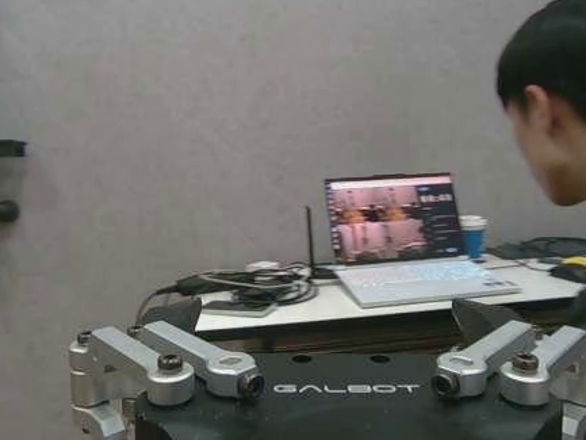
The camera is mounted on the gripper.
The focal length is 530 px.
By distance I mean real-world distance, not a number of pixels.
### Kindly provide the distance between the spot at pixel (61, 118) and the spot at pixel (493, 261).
around 1.20 meters

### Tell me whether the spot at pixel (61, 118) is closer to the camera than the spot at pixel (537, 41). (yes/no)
no

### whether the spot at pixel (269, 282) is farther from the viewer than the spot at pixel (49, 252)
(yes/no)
no

